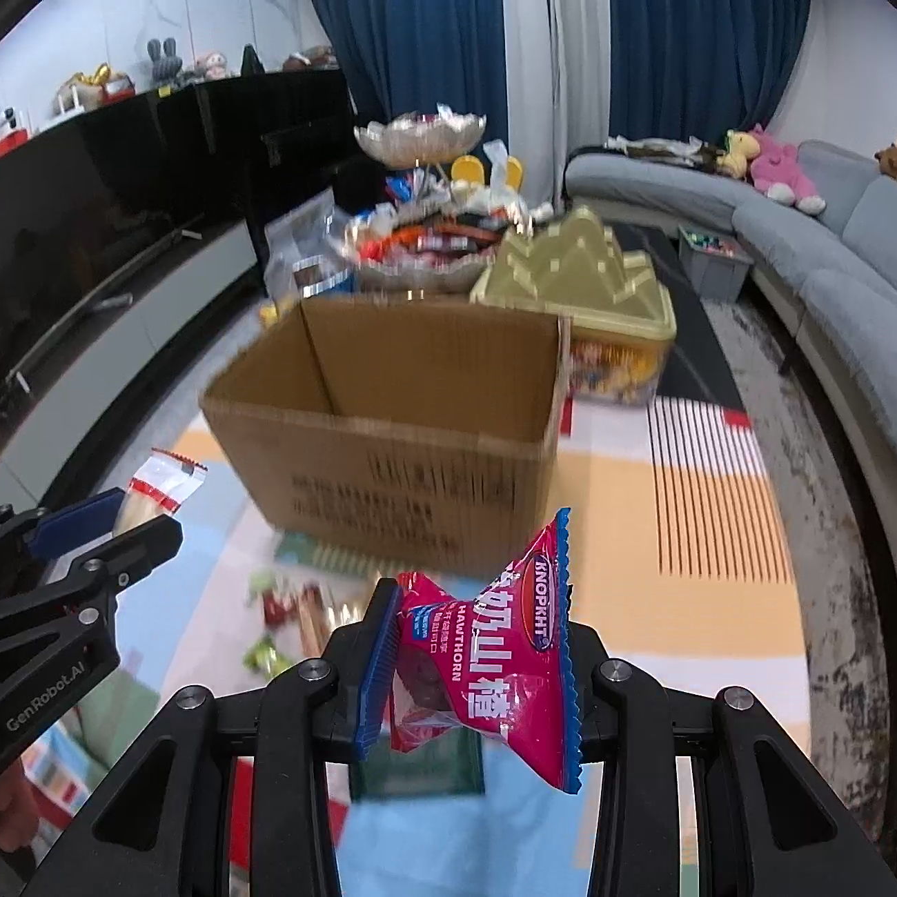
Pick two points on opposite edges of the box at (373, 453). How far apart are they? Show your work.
Actual size ≈ 19.6 cm
Edges: (357, 549), (400, 302)
Size in the image = sqrt((400 - 357)^2 + (549 - 302)^2) = 251 px
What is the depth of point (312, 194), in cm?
161.1
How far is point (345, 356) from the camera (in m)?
0.365
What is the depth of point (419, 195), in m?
0.807
